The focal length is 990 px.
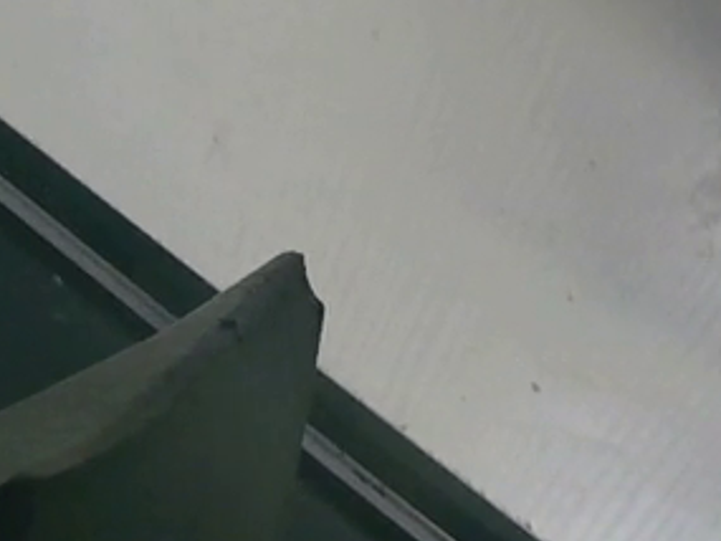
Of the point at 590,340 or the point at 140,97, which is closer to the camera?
the point at 590,340

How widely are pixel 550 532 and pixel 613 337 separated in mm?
64

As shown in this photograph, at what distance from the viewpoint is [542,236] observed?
9.71 inches

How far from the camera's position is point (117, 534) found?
8.4cm

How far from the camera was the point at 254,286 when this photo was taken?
131mm

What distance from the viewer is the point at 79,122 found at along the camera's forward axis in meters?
0.324

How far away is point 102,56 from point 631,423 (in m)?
0.189

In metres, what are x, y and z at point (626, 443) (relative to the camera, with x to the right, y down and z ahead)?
(0.069, 0.045, 0.254)

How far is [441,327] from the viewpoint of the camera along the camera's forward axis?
0.274 meters

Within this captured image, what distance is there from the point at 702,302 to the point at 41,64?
0.217 m

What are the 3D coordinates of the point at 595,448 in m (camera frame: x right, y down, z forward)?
(0.062, 0.047, 0.260)

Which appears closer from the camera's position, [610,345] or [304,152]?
[610,345]

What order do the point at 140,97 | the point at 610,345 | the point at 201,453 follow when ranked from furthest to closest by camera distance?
the point at 140,97 > the point at 610,345 > the point at 201,453

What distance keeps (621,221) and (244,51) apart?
0.116 m

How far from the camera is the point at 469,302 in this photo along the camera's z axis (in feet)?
0.872

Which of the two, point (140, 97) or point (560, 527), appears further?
point (140, 97)

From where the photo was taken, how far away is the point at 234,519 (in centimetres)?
11.3

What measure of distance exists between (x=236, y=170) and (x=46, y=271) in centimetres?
9.3

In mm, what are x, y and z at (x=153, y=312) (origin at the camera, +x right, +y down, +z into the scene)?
(-65, 12, 338)

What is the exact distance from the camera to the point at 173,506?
95mm

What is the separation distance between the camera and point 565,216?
0.792ft

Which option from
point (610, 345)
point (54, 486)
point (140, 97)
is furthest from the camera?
point (140, 97)

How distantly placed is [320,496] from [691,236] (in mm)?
151
